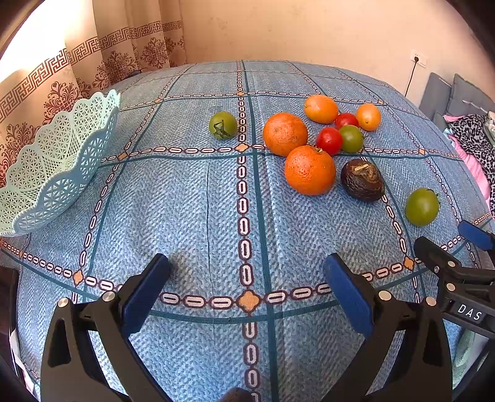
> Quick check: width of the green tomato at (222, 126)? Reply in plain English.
To fit around the green tomato at (222, 126), the fingers should spread 2.7 cm.
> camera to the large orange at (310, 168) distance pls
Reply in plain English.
The large orange at (310, 168) sits 12.1 cm from the camera.
